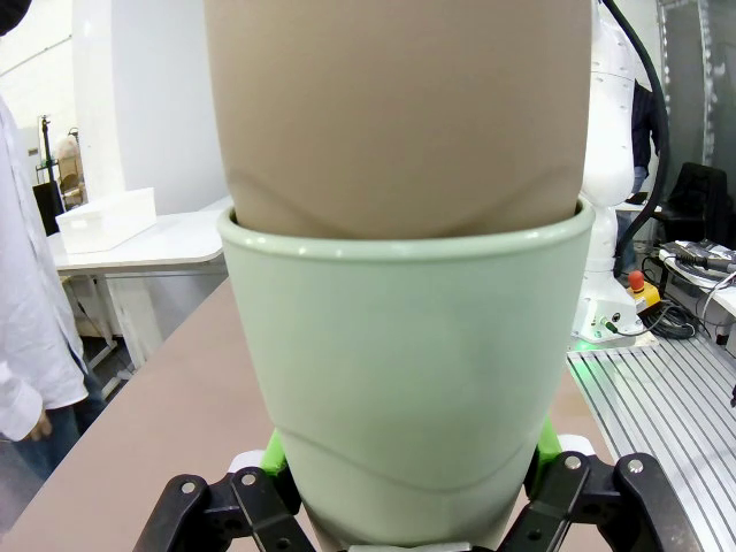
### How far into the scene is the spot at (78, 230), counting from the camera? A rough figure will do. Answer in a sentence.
The spot at (78, 230) has a depth from the camera of 121 centimetres.

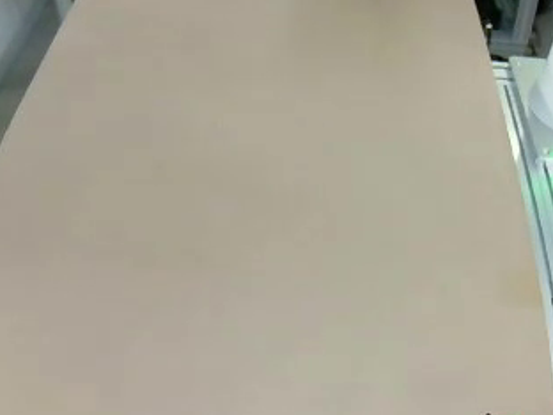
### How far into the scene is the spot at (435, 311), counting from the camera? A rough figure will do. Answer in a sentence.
The spot at (435, 311) has a depth from the camera of 57 centimetres.

